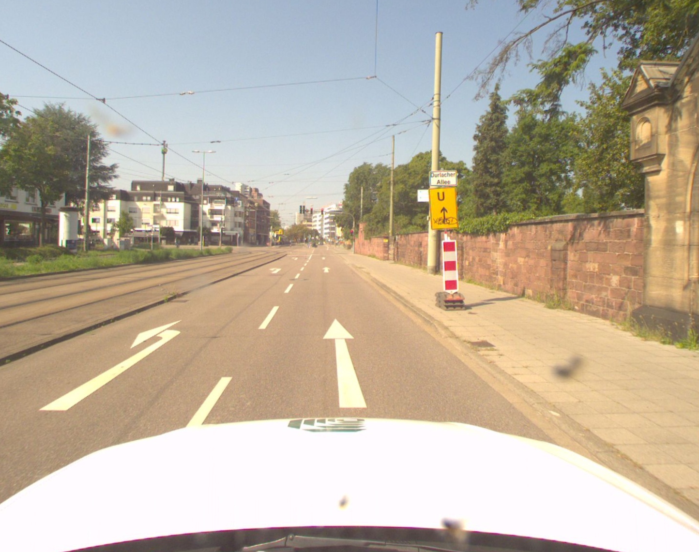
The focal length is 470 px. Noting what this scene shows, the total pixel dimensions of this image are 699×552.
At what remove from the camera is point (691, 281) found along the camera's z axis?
675cm

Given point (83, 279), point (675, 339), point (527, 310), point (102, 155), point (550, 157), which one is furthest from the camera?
point (102, 155)

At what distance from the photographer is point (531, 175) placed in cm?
5300

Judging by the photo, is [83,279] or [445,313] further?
[83,279]

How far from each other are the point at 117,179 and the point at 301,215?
2663 centimetres

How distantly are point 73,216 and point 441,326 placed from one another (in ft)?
132

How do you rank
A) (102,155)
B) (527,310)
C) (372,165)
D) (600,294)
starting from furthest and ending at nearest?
(372,165)
(102,155)
(527,310)
(600,294)

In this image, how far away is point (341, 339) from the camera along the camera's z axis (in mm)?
7276

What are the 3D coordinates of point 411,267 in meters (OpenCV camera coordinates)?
(3.42, -0.55, 26.85)

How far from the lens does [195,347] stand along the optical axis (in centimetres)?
665

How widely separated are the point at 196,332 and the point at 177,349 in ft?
3.97

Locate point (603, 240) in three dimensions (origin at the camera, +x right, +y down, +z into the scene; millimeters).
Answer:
(4632, -672, 8892)

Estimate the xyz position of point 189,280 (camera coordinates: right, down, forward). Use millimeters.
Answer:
(-6409, 149, 18436)

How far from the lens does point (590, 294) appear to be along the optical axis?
9375mm

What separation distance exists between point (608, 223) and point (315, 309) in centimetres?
599

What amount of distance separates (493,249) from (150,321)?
10086mm

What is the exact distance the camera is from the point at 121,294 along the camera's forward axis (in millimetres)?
13204

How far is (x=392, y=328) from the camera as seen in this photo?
8248 millimetres

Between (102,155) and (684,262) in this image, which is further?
(102,155)

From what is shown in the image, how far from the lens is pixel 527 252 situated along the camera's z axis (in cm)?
1211

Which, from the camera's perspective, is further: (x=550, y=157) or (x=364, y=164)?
(x=364, y=164)

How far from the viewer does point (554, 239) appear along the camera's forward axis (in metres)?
10.7

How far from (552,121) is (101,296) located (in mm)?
11560
